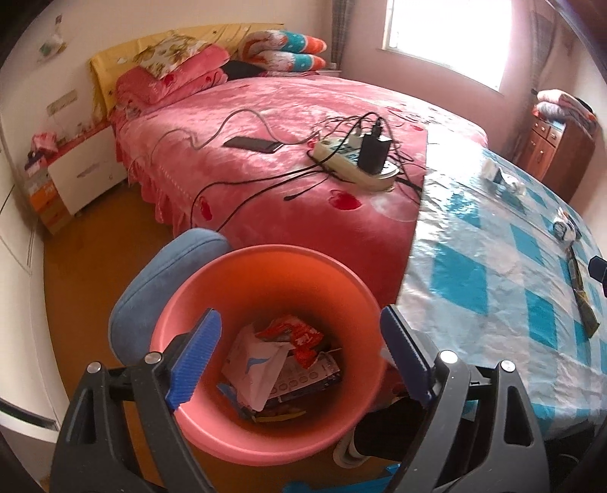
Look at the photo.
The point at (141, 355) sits 24 centimeters from the camera.
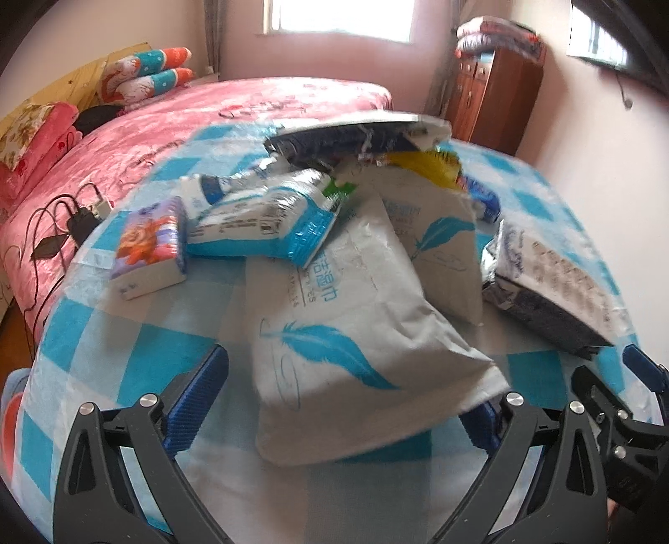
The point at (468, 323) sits 14 centimeters from the camera.
